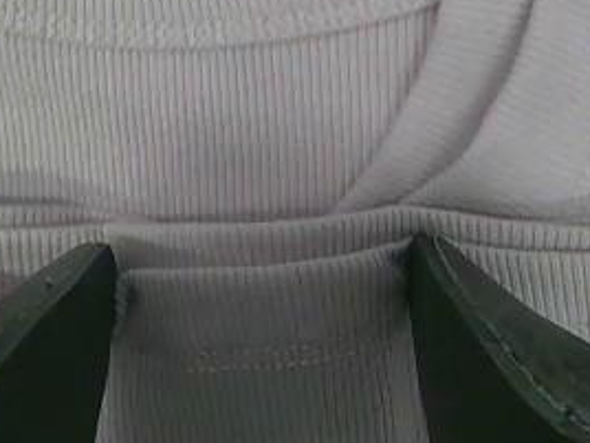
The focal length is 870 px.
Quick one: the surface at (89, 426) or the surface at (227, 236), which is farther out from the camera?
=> The surface at (227, 236)
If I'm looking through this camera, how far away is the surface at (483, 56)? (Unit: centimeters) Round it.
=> 15 cm
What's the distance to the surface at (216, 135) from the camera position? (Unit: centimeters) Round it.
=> 16 cm
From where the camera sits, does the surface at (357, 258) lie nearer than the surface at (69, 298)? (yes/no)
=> No
